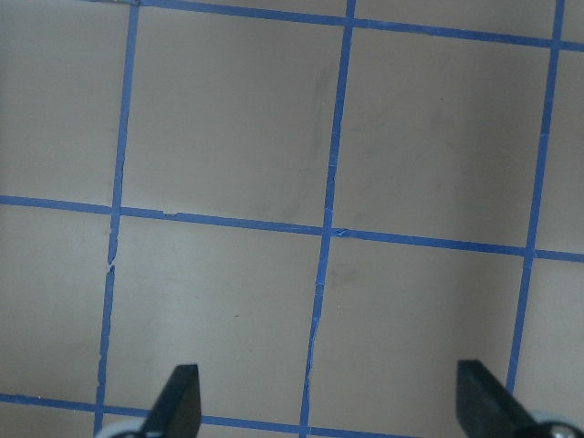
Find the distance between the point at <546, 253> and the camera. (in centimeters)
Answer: 48.7 centimeters
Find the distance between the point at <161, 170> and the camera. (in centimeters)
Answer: 48.2 centimeters
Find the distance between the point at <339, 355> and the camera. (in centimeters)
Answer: 49.5 centimeters
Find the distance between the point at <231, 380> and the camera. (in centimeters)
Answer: 49.7 centimeters
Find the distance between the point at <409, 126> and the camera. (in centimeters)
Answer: 47.9 centimeters
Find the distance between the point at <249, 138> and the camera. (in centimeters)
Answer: 48.0 centimeters
